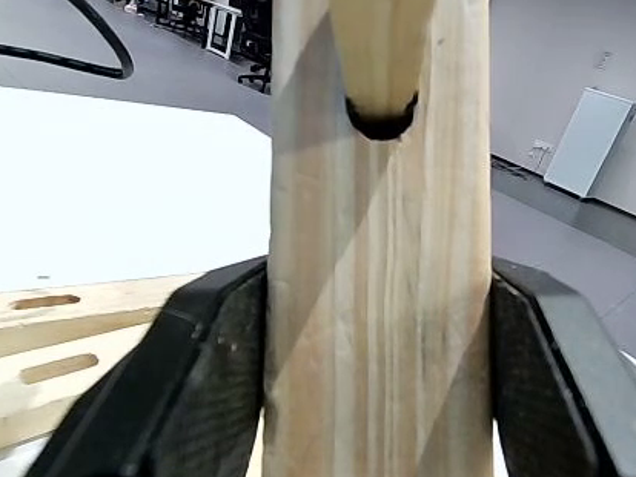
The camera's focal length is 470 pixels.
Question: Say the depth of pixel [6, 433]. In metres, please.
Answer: about 0.201 metres

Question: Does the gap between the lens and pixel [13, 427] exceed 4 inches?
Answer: yes

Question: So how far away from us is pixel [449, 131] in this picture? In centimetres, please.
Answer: about 8.4 centimetres

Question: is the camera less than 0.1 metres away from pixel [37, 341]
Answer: no

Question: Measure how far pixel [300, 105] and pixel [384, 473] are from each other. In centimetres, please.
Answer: about 6.8 centimetres

